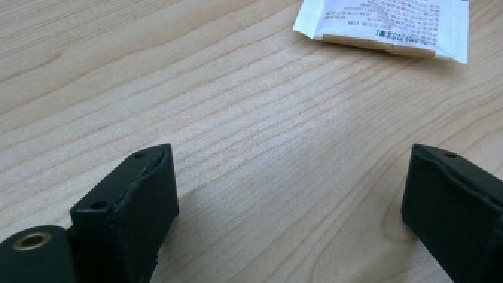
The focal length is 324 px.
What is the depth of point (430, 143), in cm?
11.4
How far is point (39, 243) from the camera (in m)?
0.063
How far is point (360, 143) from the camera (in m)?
0.114
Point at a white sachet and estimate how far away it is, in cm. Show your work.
Location: (392, 24)
Edge pixels: (294, 30), (467, 30)
Span in pixels = 467 - 294 = 173 px
Physical span ≈ 6.9 cm
Distance = focal length * physical span / span in pixels = 324 * 6.9 / 173 = 12.9 cm
